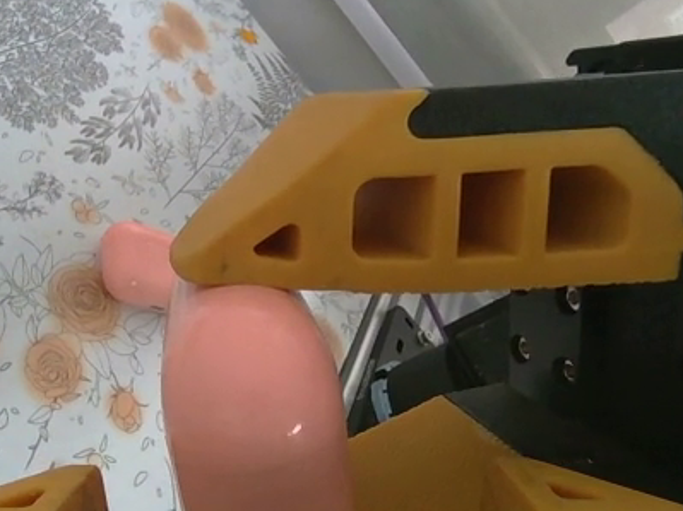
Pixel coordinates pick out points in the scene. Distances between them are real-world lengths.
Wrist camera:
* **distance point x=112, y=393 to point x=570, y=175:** 259 millimeters.
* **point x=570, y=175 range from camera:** 90 millimeters.
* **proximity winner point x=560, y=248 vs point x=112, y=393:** Point x=560, y=248.
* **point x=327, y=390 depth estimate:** 78 millimeters.
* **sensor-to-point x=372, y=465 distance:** 121 millimeters.
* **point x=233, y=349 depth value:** 74 millimeters.
